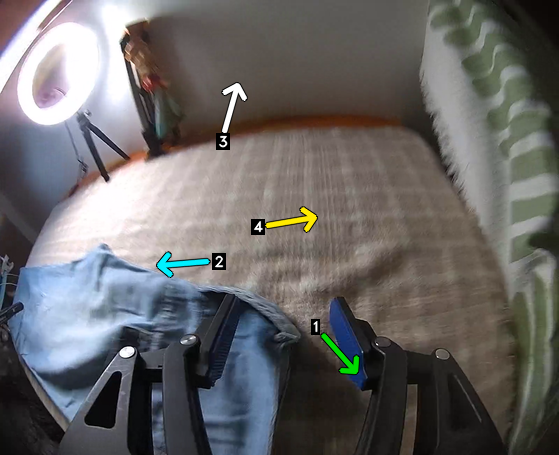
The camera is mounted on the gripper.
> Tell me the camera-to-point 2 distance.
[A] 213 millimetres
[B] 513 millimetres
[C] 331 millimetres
A
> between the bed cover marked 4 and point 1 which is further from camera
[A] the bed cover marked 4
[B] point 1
A
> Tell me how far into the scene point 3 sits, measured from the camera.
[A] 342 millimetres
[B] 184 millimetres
A
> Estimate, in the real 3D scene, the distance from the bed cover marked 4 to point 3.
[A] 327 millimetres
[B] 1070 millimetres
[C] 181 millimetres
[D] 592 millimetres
A
